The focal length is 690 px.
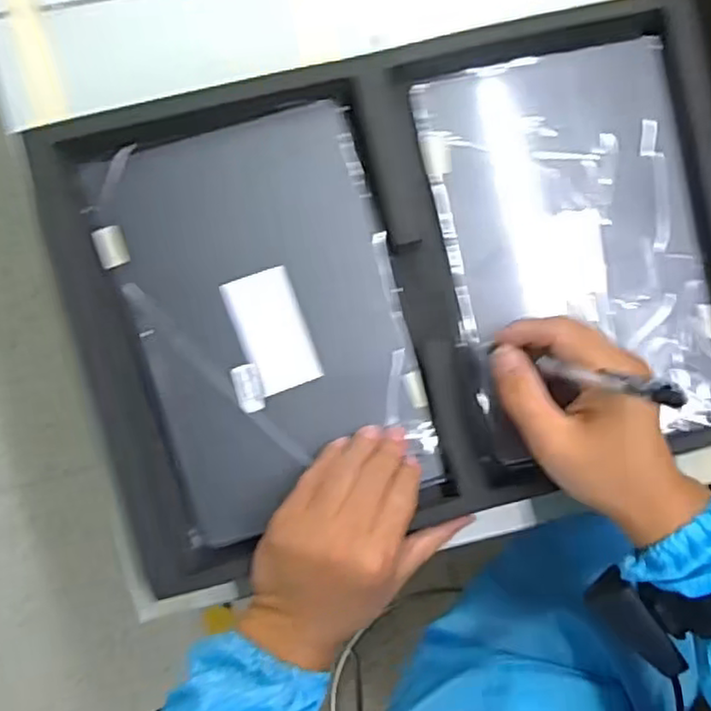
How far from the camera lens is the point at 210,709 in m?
0.38

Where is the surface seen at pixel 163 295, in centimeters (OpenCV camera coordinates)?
(-12.1, -3.6, 45.6)

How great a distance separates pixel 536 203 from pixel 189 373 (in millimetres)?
260

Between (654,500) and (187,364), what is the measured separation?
0.30 meters

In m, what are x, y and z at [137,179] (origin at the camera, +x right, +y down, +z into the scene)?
(-0.133, -0.106, 0.454)

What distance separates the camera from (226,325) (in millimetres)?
457

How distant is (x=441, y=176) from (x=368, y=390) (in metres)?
0.15

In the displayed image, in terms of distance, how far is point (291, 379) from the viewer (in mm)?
456

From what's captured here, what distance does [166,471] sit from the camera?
1.507 feet

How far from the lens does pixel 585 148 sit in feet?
1.56

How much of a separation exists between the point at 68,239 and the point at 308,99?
0.17m

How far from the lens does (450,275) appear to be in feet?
1.53

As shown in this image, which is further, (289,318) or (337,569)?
(289,318)

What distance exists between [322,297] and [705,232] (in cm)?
26.1

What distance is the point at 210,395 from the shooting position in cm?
45.2

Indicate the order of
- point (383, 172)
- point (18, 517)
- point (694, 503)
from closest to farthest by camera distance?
point (694, 503) → point (383, 172) → point (18, 517)

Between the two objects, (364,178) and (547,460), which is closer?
(547,460)

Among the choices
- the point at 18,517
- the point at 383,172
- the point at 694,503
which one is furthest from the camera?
the point at 18,517

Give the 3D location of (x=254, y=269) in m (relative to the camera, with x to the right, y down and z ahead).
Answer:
(-0.064, -0.053, 0.462)

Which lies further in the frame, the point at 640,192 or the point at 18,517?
the point at 18,517

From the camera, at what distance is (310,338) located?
460mm

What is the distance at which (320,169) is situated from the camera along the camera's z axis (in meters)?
0.46

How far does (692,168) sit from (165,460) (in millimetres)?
403
